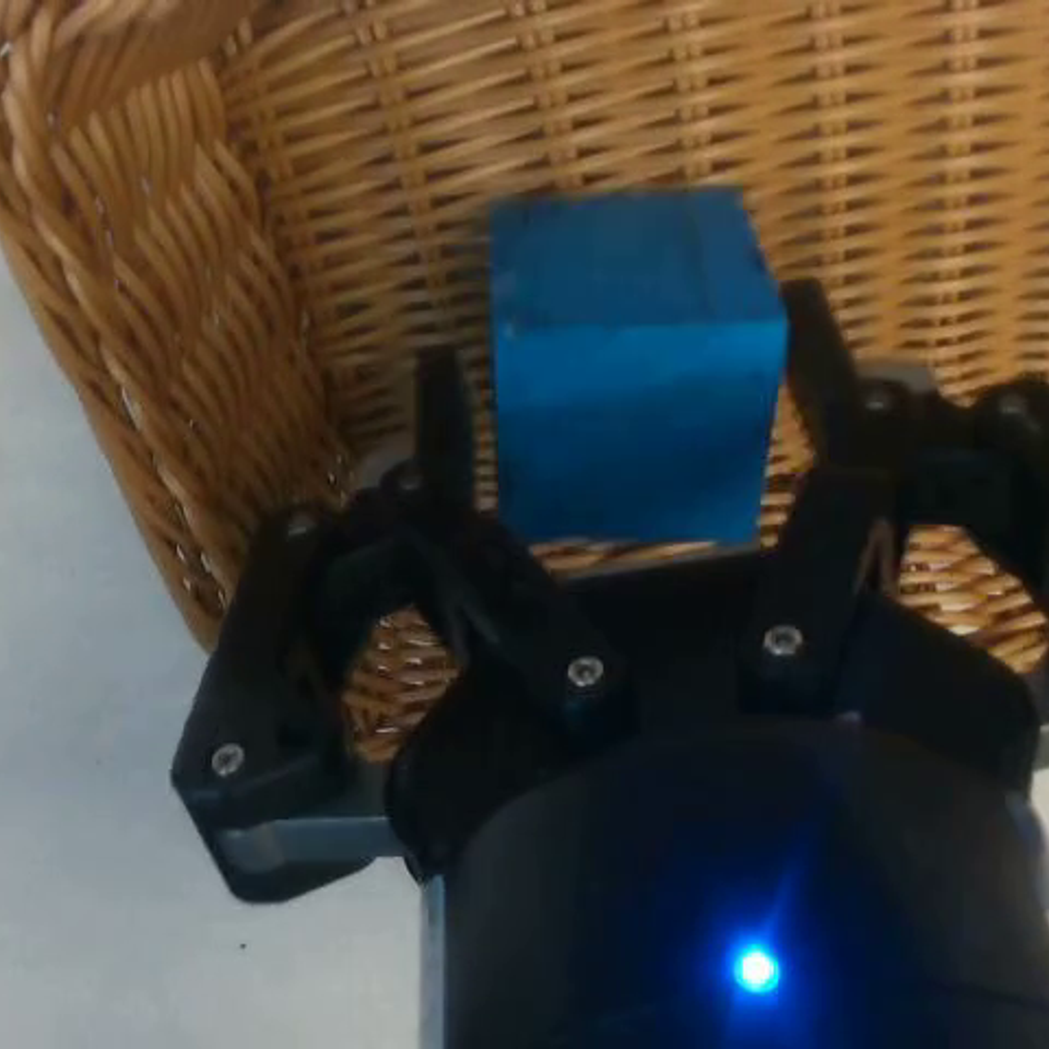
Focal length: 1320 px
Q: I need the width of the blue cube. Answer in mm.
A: 46 millimetres
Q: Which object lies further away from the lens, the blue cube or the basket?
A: The basket
